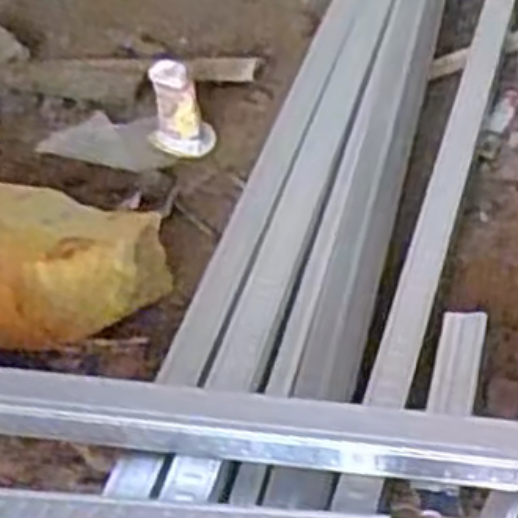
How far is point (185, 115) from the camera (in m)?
1.123
